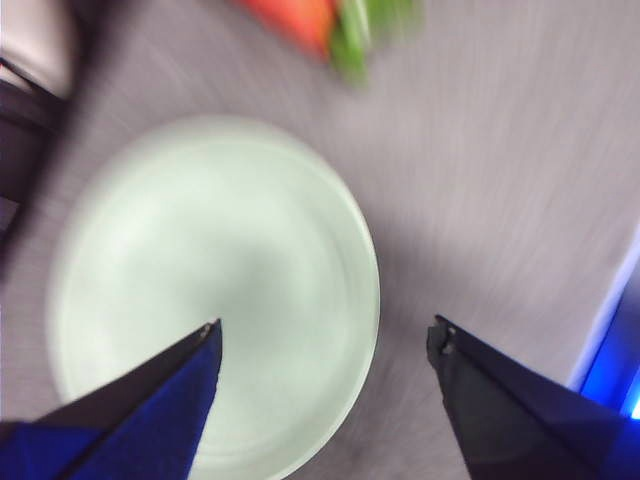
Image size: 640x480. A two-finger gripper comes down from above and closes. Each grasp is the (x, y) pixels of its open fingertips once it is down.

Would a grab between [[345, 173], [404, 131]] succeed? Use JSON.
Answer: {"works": false, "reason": "misses"}

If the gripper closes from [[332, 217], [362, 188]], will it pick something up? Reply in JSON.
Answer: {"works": true}

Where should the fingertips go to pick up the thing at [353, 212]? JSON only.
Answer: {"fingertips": [[329, 219], [371, 192]]}

